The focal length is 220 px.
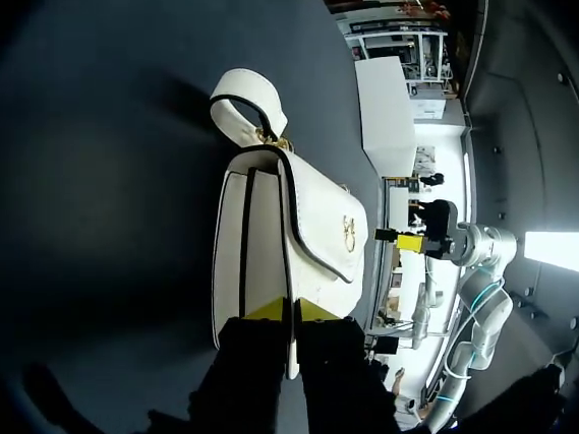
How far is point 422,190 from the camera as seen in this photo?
4838mm

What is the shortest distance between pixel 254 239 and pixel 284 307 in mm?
45

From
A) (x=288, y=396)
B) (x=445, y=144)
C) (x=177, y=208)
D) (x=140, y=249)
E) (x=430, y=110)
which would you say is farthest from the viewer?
(x=445, y=144)

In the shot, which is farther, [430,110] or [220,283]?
[430,110]

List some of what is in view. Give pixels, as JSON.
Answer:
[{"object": "gold clasp", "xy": [349, 234]}]

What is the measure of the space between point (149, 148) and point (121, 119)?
0.024 m

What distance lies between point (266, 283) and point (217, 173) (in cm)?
7.7

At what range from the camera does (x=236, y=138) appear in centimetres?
14.1

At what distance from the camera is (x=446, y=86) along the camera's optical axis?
10.267 feet

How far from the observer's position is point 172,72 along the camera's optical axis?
0.093m

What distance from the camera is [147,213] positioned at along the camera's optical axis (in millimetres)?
93

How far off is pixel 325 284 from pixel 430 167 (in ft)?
20.291

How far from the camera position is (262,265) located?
122 mm

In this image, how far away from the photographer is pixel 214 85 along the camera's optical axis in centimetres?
12.3

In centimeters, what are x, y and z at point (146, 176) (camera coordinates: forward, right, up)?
(9.1, -7.3, 2.1)

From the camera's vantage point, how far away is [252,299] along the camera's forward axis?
0.123 meters

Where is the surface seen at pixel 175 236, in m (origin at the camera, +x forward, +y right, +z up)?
(0.109, -0.064, -0.010)
